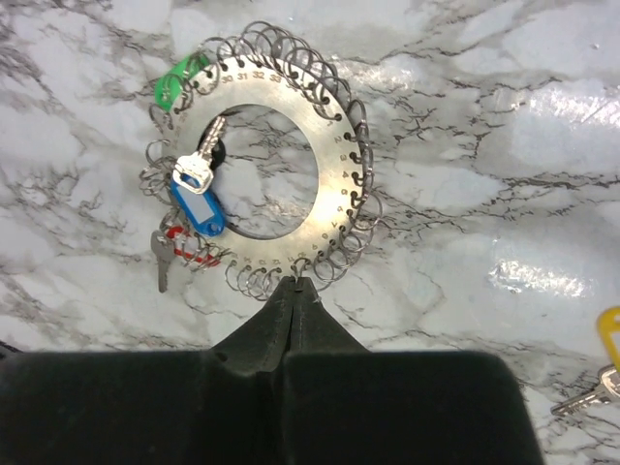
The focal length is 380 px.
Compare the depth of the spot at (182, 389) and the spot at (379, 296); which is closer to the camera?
The spot at (182, 389).

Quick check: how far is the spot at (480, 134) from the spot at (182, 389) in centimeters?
20.1cm.

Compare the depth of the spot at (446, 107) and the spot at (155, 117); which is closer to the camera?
The spot at (446, 107).

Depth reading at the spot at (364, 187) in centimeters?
22.5cm.

